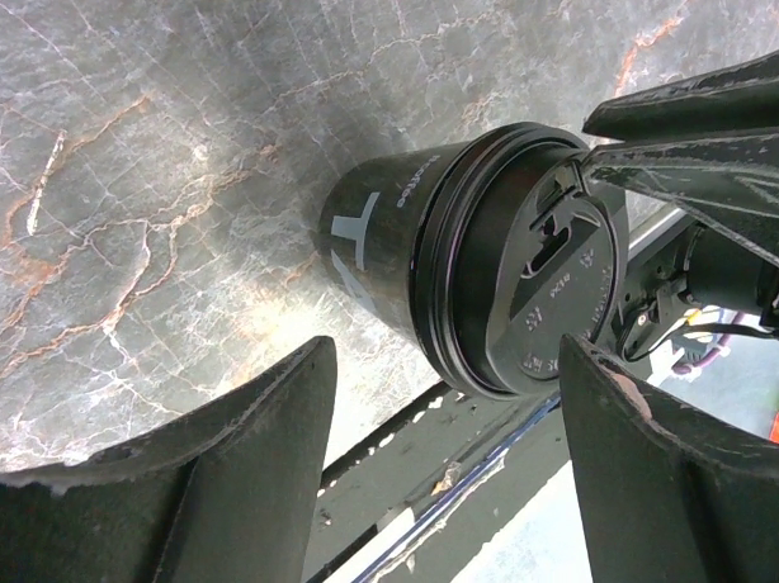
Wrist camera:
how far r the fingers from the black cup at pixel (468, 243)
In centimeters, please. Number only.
3.0
